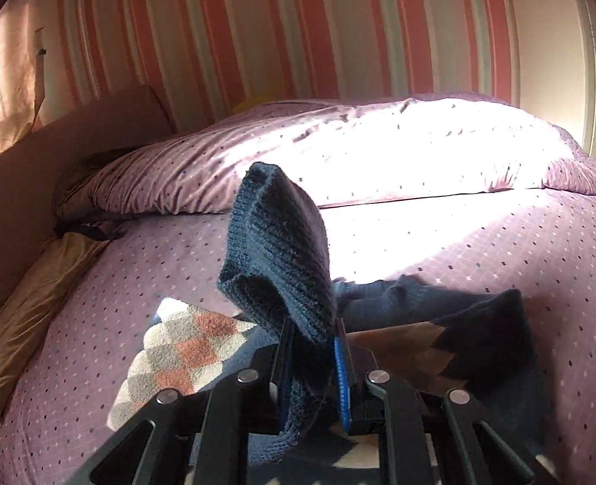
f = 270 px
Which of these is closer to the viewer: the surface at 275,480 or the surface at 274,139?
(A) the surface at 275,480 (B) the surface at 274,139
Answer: A
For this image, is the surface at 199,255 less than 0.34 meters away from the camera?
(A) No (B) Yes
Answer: A
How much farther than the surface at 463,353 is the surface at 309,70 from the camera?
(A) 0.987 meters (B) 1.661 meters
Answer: A
